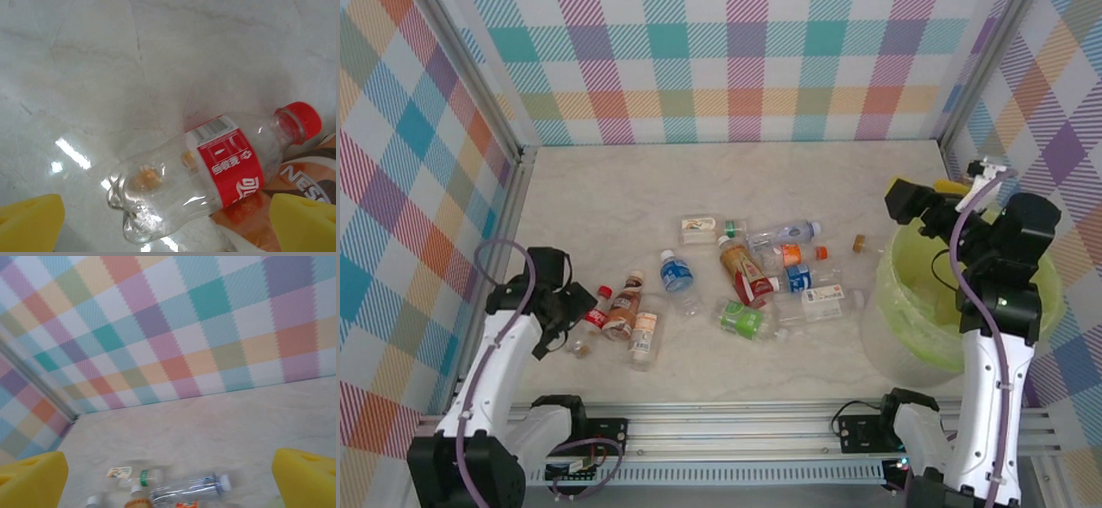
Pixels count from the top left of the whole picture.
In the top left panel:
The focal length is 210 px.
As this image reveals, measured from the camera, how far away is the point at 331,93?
19.2cm

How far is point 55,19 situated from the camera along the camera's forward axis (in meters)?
0.158

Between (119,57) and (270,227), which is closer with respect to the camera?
(270,227)

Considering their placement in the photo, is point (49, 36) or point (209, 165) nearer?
point (209, 165)

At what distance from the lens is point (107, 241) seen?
19.0cm

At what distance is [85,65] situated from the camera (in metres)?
0.166

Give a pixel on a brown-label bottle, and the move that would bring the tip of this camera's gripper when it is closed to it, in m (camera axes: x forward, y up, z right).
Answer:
[309,178], offset (0.058, -0.003, 0.106)

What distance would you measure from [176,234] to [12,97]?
7.39 inches

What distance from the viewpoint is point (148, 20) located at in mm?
165

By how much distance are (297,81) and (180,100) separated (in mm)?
110

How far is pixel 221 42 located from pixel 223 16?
0.069 ft

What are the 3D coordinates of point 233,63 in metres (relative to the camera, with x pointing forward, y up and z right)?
(0.178, 0.055, 0.060)

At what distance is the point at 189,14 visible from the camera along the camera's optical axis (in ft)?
0.551

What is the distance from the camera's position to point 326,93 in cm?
19.2

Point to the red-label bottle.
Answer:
[220, 173]

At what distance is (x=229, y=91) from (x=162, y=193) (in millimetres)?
106

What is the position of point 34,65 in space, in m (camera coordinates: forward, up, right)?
(0.162, 0.049, -0.103)

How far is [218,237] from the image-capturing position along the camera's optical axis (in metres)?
0.202
